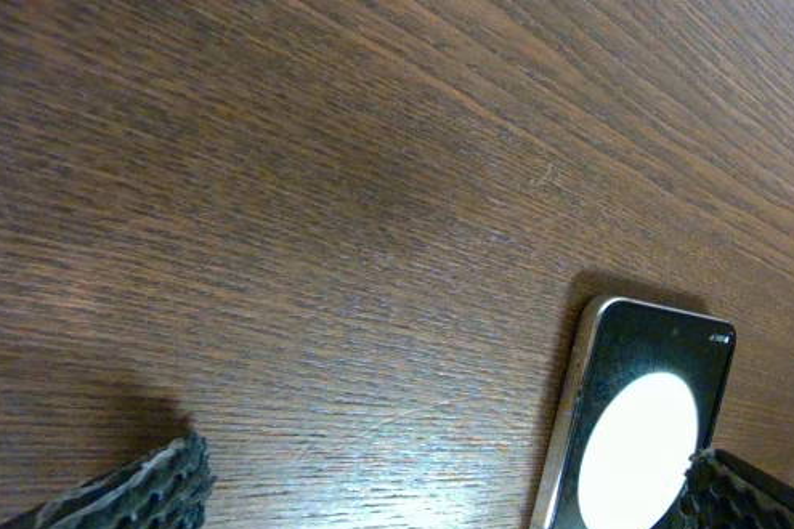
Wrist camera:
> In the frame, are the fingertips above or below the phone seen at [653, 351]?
The fingertips appear below the phone seen at [653, 351] in the frame.
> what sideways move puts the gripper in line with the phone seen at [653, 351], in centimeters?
Approximately 6.1 centimeters to the right.
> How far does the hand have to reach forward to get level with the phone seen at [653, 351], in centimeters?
6.3 centimeters more.
